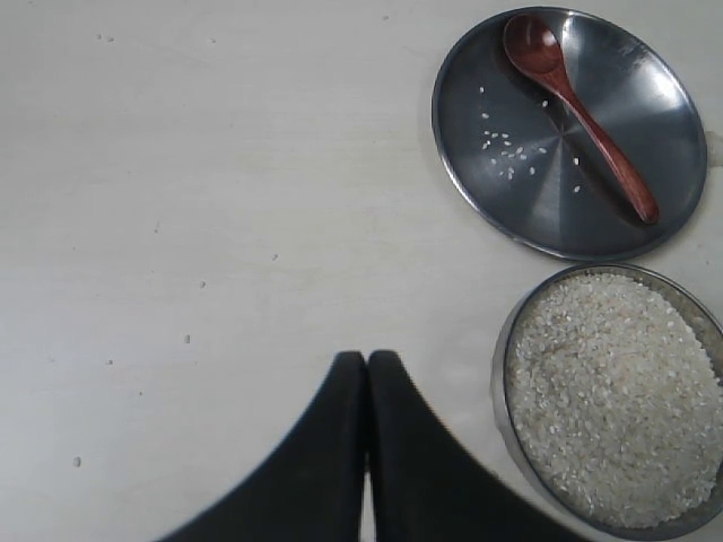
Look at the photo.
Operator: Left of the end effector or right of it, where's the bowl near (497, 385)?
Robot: right
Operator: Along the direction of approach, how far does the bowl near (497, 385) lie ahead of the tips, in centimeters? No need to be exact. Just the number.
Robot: 15
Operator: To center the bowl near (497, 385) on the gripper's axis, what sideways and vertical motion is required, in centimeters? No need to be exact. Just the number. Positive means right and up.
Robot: [7, -10]
